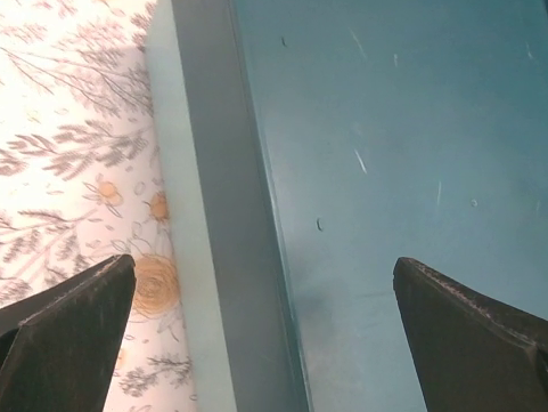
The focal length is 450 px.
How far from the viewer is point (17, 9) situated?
0.298 metres

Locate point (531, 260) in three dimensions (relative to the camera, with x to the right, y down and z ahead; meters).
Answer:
(0.134, 0.028, 0.232)

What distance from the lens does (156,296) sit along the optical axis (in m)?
0.301

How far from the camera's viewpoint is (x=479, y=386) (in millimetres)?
92

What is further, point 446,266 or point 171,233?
point 171,233

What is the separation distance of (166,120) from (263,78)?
0.428ft

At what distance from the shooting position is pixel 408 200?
20.5 centimetres

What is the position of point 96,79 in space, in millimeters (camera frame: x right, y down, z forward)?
(-125, -89, 312)

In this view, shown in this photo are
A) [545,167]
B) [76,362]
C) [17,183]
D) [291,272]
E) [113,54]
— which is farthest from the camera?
[113,54]

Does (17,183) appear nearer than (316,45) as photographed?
No

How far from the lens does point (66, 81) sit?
0.994ft

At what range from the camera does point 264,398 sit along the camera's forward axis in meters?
0.193

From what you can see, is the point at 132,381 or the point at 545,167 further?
the point at 132,381

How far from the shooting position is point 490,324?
0.088m

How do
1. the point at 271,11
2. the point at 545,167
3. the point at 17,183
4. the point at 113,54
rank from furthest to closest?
the point at 113,54, the point at 17,183, the point at 545,167, the point at 271,11

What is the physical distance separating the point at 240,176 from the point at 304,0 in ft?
0.279

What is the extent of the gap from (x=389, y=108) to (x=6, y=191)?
0.763ft

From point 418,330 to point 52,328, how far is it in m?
0.096

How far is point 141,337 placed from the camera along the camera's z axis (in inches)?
11.50

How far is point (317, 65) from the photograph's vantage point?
0.198 meters

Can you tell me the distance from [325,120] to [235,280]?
84 mm

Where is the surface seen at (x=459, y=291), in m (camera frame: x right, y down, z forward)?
(0.045, 0.021, 0.109)

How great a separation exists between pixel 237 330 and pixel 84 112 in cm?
19.0
